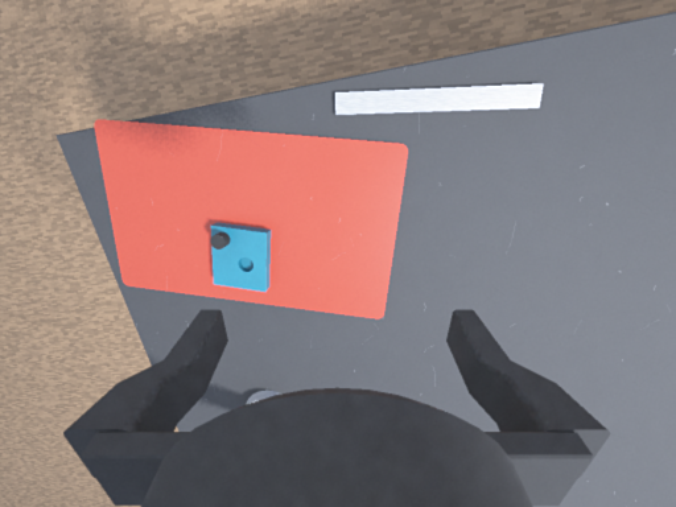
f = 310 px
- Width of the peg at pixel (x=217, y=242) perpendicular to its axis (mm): 19 mm
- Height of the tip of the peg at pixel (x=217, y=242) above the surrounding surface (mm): 14 mm
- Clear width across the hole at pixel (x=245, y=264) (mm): 21 mm
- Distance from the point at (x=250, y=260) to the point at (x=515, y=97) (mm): 356 mm
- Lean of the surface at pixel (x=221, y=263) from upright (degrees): 90 deg
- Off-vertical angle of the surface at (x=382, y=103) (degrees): 90 deg
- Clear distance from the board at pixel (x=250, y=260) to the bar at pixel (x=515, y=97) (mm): 160 mm
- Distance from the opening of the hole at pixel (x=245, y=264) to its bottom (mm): 9 mm
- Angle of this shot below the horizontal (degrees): 69 deg
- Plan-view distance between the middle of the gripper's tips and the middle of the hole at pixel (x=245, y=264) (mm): 172 mm
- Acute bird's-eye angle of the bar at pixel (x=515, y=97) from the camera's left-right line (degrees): 1 deg
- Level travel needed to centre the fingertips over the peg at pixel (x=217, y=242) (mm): 185 mm
